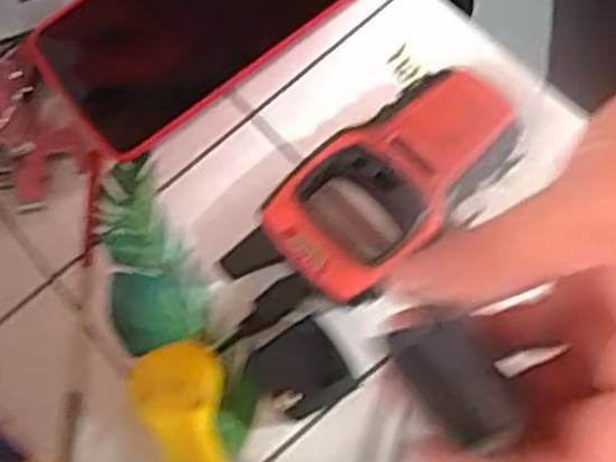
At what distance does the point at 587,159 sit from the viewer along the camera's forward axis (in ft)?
0.660

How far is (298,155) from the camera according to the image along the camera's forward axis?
1.211 ft

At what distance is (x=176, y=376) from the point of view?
1.046 ft

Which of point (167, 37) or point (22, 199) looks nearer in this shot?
point (22, 199)

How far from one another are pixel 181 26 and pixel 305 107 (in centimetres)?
27.3

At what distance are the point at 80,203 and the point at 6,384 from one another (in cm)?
8.8

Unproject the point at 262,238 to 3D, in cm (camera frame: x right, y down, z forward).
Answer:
(-2.0, 0.3, 34.5)

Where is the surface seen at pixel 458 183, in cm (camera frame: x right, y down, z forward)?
(5.9, -2.0, 34.5)

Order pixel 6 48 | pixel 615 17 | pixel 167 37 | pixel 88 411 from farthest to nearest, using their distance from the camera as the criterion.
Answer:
pixel 615 17 → pixel 167 37 → pixel 6 48 → pixel 88 411

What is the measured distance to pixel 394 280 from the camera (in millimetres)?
209

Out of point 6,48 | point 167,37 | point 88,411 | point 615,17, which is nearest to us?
point 88,411

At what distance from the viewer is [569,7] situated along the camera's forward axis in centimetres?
68.1

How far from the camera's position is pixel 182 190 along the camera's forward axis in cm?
36.4

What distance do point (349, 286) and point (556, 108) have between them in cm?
12.5

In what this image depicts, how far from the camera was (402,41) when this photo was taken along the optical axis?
38.5 centimetres

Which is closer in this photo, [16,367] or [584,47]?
[16,367]

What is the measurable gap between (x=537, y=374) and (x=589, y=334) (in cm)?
1.6

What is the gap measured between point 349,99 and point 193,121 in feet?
0.240

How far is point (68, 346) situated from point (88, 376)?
1.6 cm

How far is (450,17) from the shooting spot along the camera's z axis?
1.267 ft

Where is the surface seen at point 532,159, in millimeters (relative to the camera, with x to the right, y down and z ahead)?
(94, -32, 369)

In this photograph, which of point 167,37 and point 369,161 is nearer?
point 369,161

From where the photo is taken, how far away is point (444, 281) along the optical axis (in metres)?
0.204
